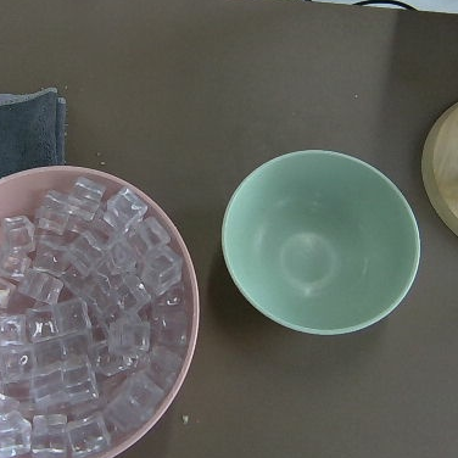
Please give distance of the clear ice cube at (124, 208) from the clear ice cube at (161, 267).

About 4.7 cm

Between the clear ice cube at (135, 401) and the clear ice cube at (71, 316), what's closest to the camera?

The clear ice cube at (135, 401)

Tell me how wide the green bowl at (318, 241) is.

About 13.4 cm

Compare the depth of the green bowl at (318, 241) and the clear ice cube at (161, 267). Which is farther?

The green bowl

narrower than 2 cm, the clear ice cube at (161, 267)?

No

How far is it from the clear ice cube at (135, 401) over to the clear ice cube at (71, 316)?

About 9.1 cm

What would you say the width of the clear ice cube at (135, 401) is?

About 3.6 cm

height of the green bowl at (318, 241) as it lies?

About 5.5 cm

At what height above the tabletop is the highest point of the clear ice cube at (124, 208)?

About 9.8 cm

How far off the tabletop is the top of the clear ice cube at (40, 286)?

About 4.6 cm

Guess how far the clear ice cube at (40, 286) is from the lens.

About 42.3 cm

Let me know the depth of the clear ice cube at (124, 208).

About 38.4 cm

